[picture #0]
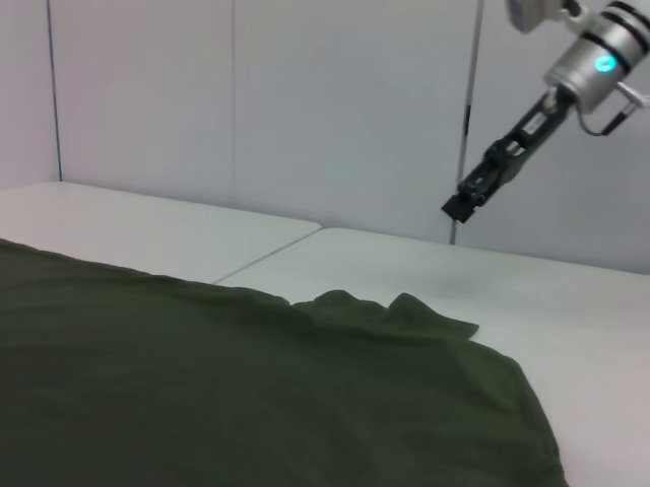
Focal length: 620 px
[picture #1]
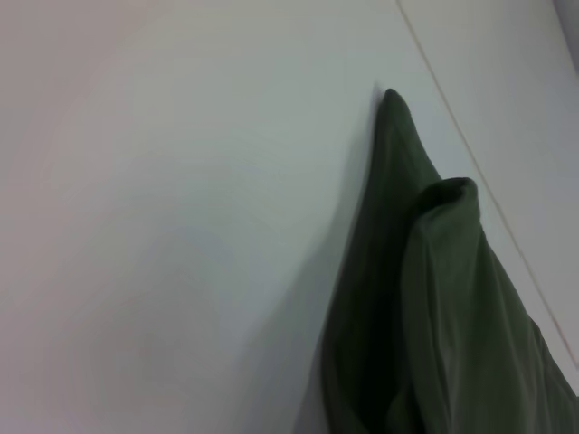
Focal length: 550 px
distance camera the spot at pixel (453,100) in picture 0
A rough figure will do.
85 cm.
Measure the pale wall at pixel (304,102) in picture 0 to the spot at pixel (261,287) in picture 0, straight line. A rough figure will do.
37 cm.
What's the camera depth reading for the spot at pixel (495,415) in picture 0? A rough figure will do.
45 cm.
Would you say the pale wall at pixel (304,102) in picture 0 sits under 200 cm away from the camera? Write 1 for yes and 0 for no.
1
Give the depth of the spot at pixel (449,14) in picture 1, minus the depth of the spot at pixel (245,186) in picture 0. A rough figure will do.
-63 cm.
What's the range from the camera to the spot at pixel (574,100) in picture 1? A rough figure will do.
79 cm.
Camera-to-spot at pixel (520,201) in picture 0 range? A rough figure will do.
85 cm.
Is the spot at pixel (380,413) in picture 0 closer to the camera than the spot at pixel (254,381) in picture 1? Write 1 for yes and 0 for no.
0
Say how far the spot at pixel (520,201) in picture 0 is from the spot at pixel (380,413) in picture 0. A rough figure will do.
50 cm.
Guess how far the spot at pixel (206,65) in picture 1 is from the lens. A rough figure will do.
18 cm.
